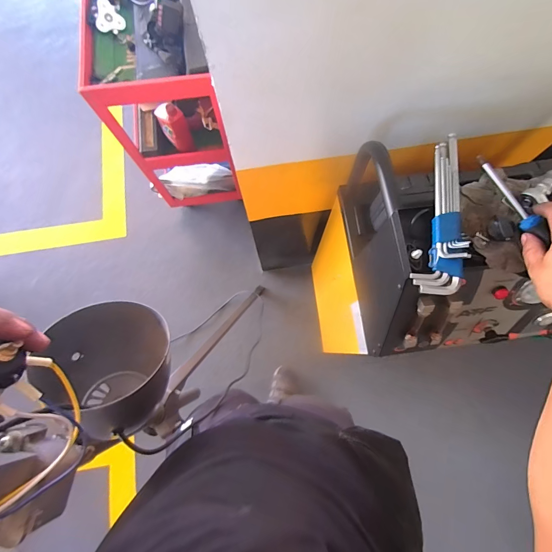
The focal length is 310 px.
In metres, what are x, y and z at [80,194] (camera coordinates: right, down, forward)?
(-1.031, -0.431, 1.652)

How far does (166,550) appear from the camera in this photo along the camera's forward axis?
0.251 metres

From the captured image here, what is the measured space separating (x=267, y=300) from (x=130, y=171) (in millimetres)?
883

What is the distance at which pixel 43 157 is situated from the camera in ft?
5.126

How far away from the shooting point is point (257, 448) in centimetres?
38.1

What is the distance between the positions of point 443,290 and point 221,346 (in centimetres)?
104.8

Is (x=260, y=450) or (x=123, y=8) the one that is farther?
(x=123, y=8)

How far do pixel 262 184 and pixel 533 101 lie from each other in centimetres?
51.2

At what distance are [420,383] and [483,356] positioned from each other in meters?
0.277

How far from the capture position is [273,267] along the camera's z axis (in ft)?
4.338

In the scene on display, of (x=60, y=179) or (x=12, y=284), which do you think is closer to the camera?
(x=12, y=284)

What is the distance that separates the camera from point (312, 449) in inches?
17.05

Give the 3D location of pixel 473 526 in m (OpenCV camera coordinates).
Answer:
(0.717, 0.903, 1.117)

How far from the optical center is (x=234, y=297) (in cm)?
135.8

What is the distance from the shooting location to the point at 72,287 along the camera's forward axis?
1402 mm

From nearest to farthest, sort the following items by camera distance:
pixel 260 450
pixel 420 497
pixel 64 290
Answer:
pixel 260 450 → pixel 420 497 → pixel 64 290

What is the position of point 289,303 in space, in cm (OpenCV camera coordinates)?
(6.1, 11.8, 136.3)

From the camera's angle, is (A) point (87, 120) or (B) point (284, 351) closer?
(B) point (284, 351)

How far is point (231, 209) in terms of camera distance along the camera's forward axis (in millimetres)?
1364

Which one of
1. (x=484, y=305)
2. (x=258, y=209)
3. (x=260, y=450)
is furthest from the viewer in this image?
(x=258, y=209)

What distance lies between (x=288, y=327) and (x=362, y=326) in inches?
28.92

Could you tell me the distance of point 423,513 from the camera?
4.023 ft

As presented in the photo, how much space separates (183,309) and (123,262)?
0.378 m
